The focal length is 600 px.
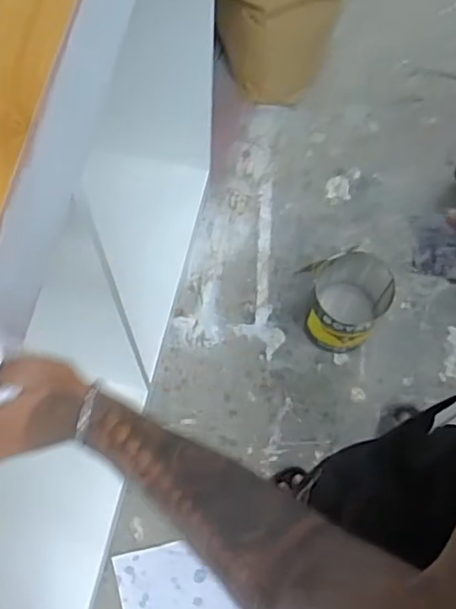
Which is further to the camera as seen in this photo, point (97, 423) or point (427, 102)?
point (427, 102)

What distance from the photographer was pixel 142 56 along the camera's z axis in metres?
1.35

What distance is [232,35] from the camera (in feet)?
5.28

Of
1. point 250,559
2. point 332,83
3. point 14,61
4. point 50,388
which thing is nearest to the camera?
point 250,559

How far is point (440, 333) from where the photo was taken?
1492 mm

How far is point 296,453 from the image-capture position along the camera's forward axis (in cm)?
135.9

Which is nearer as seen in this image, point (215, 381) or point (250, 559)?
point (250, 559)

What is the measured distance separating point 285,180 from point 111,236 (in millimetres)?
456

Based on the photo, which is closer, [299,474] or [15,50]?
[15,50]

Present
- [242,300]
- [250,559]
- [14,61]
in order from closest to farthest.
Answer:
1. [250,559]
2. [14,61]
3. [242,300]

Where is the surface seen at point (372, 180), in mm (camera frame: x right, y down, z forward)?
(354, -295, 1636)

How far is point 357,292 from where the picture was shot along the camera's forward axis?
4.733 feet

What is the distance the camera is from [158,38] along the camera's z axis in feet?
4.38

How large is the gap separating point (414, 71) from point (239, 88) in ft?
1.49

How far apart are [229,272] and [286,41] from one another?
0.56 m

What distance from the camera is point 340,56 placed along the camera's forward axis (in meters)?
1.72

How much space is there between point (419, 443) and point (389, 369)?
1.05 m

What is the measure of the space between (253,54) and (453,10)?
1.906 feet

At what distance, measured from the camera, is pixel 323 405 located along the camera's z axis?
139.5 cm

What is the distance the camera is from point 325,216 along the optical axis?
158.0 cm

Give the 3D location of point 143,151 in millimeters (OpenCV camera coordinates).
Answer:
(-203, -343, 1468)

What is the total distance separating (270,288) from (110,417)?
104.6 centimetres

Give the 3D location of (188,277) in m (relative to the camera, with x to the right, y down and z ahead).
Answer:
(-0.104, -0.056, 1.534)
